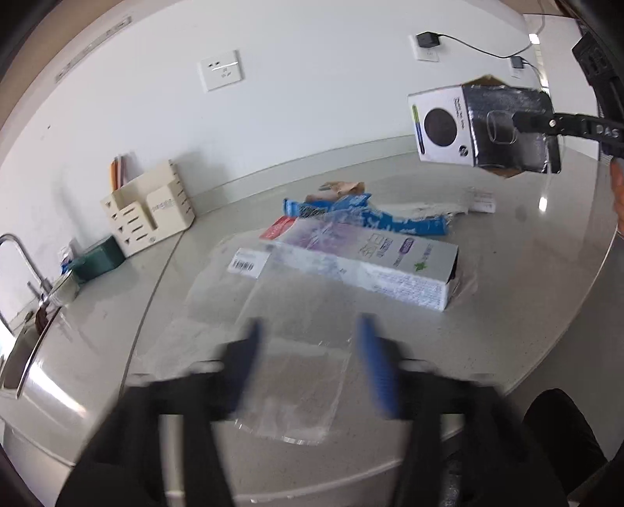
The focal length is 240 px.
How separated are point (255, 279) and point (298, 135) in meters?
0.426

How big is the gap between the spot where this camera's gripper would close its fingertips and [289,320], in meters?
0.080

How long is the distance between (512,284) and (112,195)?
27.83 inches

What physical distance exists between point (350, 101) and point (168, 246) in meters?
0.561

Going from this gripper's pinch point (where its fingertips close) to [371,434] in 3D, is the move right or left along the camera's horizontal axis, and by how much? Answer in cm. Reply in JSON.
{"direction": "right", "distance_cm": 3.6}

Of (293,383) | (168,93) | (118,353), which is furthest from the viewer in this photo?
(168,93)

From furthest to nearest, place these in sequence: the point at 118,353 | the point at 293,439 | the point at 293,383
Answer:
1. the point at 118,353
2. the point at 293,383
3. the point at 293,439

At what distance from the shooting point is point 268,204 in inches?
18.99

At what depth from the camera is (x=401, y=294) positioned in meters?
0.182

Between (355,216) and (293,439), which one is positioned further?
(355,216)

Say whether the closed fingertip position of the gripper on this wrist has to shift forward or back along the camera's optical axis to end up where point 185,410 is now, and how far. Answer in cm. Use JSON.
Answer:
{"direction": "back", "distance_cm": 7.6}

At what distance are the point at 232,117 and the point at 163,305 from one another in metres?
0.448

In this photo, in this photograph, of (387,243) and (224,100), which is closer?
(387,243)

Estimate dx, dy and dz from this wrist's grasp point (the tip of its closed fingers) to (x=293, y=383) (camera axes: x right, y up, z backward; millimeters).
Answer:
(-12, -53, -22)

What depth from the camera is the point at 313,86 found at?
48.0 centimetres

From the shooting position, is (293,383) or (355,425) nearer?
(355,425)

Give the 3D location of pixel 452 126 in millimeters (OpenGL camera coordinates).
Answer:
(137, 126, -175)

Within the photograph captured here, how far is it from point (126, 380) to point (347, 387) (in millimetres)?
225

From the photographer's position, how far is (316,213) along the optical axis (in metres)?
0.311

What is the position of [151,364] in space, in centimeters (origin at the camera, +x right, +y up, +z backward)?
(-16.3, -10.9, -18.8)

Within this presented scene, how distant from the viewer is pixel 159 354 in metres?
0.199

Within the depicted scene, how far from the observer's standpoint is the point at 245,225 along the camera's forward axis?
420 mm

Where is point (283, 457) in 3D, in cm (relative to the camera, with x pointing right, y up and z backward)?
(-1.6, -12.0, -10.6)

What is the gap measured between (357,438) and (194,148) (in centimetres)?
61.6

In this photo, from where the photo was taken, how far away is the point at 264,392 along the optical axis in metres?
0.150

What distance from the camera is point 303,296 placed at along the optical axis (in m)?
0.227

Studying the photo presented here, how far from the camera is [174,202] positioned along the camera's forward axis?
45.7cm
